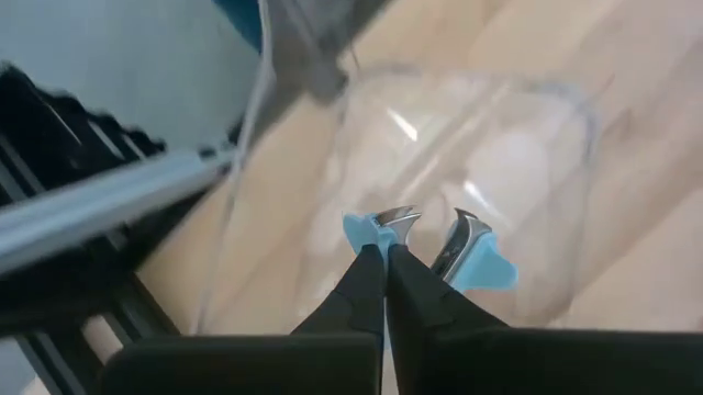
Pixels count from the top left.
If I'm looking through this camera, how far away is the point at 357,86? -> About 0.214 meters from the camera.
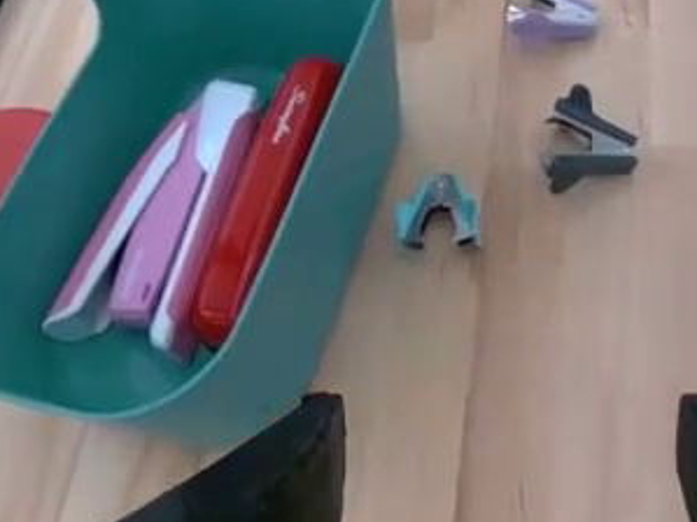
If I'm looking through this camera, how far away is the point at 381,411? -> About 0.385 meters from the camera.
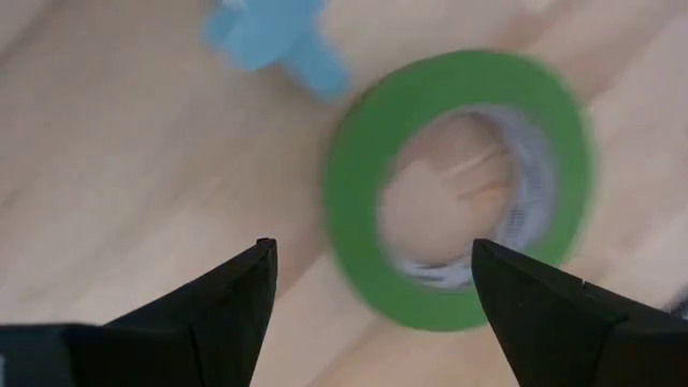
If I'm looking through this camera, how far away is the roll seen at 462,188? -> About 0.169 meters from the camera.
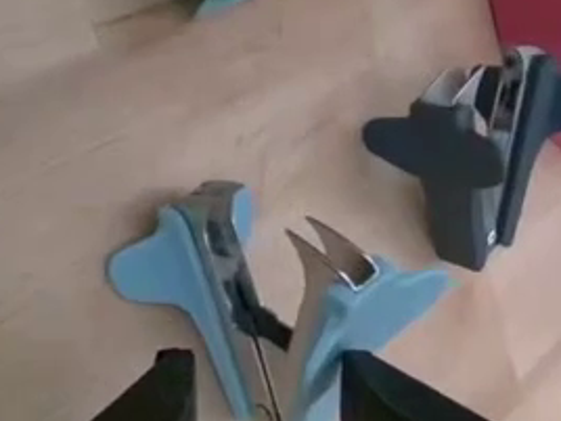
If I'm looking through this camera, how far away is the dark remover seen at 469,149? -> About 0.160 meters from the camera.
